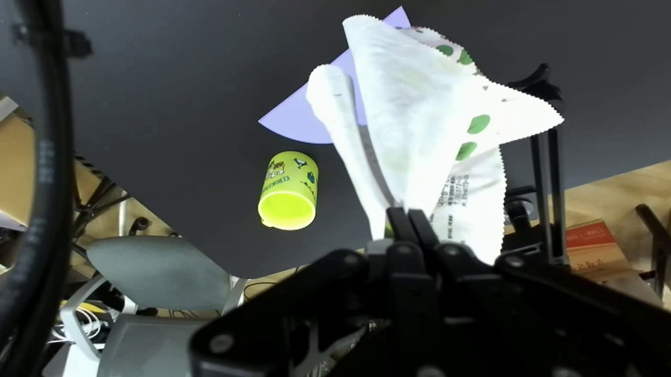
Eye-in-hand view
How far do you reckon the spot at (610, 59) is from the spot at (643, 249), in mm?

Approximately 2026 mm

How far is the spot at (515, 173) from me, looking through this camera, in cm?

Approximately 65.4 cm

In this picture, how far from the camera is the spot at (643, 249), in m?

Approximately 2.028 m

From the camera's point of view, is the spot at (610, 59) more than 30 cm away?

Yes

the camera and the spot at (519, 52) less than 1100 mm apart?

Yes

